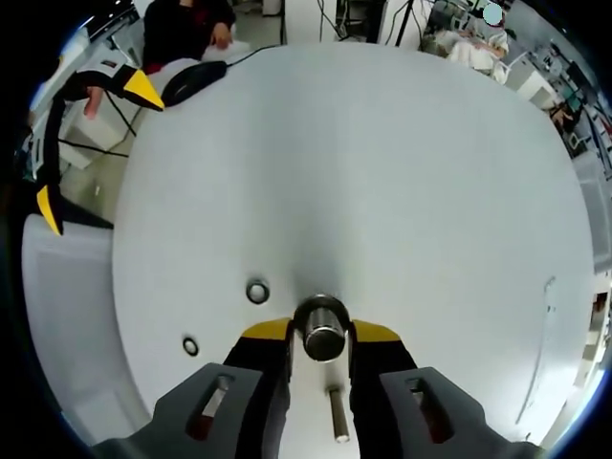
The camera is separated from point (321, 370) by 0.136 meters.
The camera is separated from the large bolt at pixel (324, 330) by 0.082 meters.
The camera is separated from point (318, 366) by 0.136 meters.
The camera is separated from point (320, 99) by 0.189 meters.
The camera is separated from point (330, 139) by 0.177 meters.
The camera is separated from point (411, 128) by 0.180 meters.
